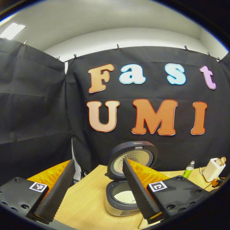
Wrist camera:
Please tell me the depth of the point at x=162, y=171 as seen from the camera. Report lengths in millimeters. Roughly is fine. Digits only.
712

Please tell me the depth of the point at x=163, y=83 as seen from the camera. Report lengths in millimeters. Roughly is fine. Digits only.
752

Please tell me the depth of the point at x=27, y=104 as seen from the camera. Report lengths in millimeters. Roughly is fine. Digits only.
574

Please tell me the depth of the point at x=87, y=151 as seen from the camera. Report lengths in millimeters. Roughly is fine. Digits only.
1121

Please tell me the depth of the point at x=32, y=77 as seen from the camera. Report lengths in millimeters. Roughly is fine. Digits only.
611

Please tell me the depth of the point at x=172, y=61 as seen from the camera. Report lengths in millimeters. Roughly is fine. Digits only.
718

